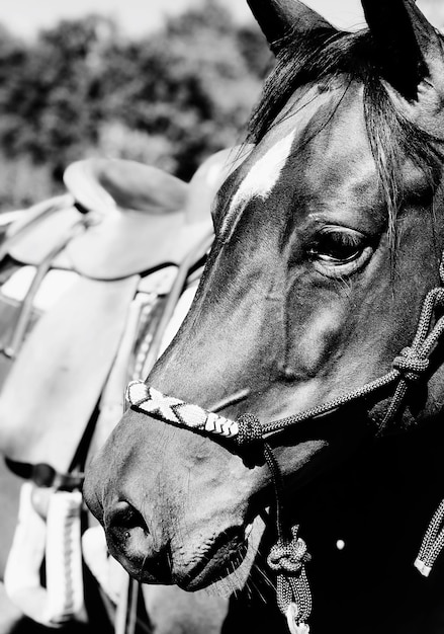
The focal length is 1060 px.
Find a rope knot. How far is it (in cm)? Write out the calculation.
Location: (288, 555)
Opposite edges: (272, 569), (303, 541)
Size in pixels = sqrt((303 - 272)**2 + (569 - 541)**2) = 42 px
Real size ~ 4.8 cm
Depth = focal length * real size / size in pixels = 1060 * 4.8 / 42 = 121.1 cm
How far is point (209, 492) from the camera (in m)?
1.135
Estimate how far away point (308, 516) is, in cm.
134.4
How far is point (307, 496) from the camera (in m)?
1.308
